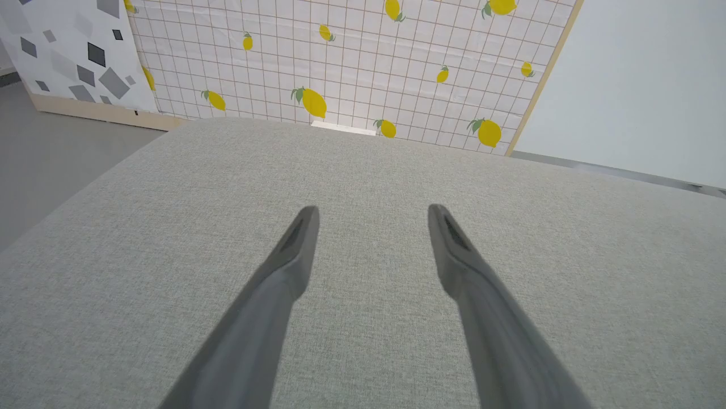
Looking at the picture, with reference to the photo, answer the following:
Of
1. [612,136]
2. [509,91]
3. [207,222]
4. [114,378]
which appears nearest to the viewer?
[114,378]

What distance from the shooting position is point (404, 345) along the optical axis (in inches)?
7.16

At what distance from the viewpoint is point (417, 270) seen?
22.7cm

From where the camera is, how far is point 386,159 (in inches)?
14.71

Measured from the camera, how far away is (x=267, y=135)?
1.304 ft

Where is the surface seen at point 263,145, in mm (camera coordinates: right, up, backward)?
(-131, 65, -367)

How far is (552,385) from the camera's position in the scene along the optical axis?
49mm

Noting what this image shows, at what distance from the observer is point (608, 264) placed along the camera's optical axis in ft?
0.846

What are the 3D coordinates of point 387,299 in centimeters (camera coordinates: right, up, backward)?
(2.0, -7.9, -20.5)

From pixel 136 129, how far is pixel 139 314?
47.55 inches

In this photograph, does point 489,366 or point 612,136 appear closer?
point 489,366

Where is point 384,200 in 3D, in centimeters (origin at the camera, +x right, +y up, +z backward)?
(2.5, -0.6, -29.4)

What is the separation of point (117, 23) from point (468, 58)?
1.090 m

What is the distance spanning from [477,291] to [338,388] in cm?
13.5

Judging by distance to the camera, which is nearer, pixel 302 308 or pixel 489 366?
pixel 489 366

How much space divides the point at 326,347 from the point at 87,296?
0.172 metres

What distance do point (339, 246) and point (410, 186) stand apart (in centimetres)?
12.6

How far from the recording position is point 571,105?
1.013 m

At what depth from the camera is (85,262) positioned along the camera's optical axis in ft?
0.670

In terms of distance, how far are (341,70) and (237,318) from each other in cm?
89.8

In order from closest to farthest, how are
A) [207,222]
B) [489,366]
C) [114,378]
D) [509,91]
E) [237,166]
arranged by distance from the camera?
[489,366] → [114,378] → [207,222] → [237,166] → [509,91]

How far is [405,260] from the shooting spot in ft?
0.768

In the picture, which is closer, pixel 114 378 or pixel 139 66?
pixel 114 378
